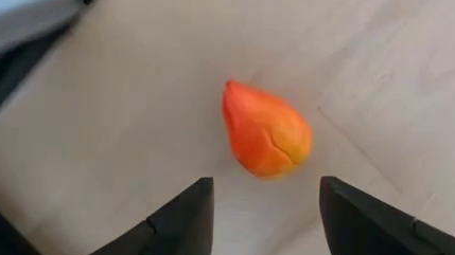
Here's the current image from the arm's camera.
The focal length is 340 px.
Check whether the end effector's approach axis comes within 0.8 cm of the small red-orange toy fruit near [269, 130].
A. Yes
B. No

B

